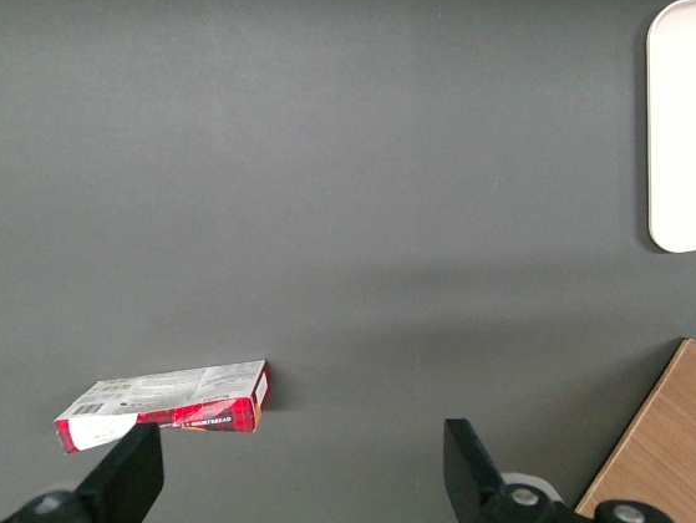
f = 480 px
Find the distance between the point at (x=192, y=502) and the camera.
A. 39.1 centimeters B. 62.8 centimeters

B

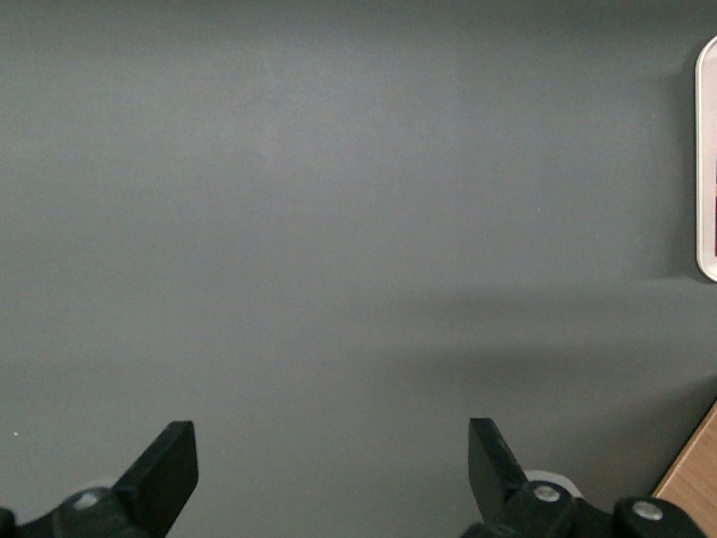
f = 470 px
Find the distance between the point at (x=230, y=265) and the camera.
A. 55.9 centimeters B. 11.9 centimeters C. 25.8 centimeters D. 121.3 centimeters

A

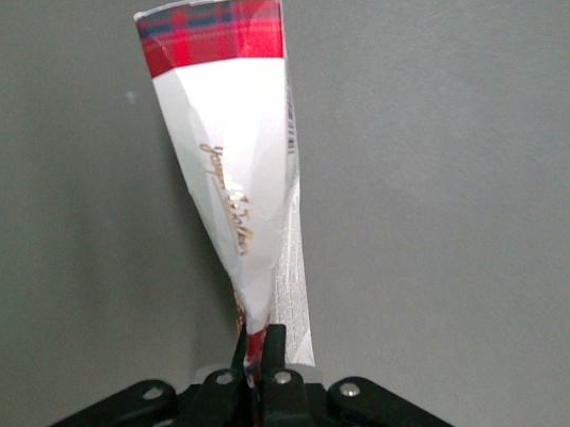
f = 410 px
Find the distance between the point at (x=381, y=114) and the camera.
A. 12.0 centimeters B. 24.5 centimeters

B

